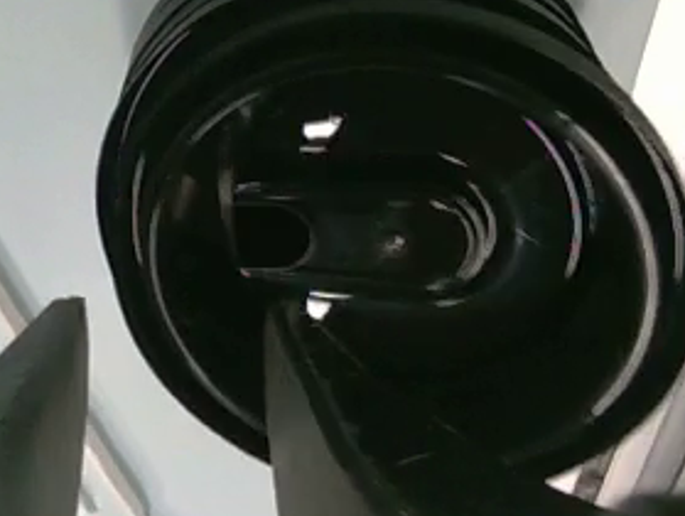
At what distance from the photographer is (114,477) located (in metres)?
0.29

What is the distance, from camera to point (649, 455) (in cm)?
31.2

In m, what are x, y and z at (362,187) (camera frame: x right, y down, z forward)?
(0.003, -0.011, 0.156)

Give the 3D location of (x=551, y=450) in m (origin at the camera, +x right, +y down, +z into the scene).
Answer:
(0.032, 0.030, 0.162)

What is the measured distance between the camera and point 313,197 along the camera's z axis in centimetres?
15.7

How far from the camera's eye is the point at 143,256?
15.6cm

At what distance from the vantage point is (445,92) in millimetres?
144

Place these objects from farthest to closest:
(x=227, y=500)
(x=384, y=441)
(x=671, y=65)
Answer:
(x=227, y=500) → (x=671, y=65) → (x=384, y=441)

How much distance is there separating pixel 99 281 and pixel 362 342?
9.9cm

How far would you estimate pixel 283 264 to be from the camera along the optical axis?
0.16 m

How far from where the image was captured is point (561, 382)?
163 millimetres

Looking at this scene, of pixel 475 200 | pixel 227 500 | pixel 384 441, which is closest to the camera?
pixel 384 441

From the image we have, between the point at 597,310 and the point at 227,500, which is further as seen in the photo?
the point at 227,500

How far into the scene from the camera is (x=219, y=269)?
0.533 feet

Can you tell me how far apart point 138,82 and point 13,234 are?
0.331 ft

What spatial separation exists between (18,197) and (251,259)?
8.9 centimetres

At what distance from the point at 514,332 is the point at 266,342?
4.1 centimetres

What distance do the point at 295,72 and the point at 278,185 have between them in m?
0.02

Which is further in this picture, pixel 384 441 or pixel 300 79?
pixel 300 79

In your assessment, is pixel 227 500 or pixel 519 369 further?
pixel 227 500

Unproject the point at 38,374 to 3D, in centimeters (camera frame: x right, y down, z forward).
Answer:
(-3.4, 1.3, 10.4)

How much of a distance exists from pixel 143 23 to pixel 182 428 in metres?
0.13

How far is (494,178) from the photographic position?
15.4cm
